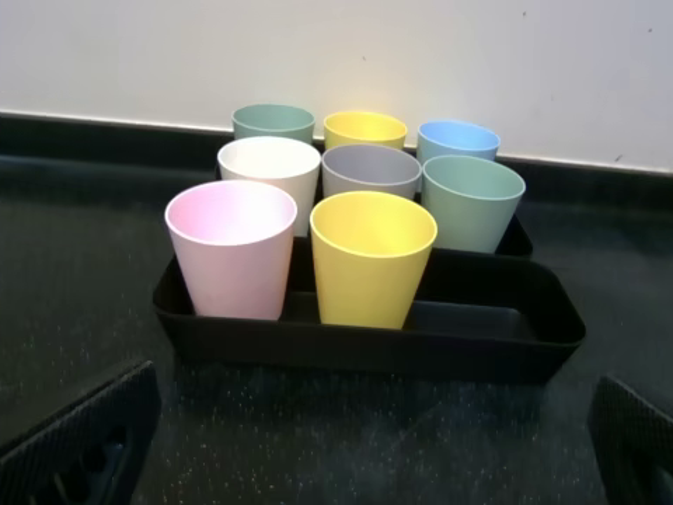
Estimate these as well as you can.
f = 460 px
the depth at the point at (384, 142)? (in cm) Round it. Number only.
39
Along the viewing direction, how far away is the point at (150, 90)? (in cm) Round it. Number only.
46
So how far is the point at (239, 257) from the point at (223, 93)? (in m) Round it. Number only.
0.28
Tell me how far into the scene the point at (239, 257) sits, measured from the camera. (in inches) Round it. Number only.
10
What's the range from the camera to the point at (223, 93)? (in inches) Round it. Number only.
18
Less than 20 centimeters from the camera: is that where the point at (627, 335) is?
no
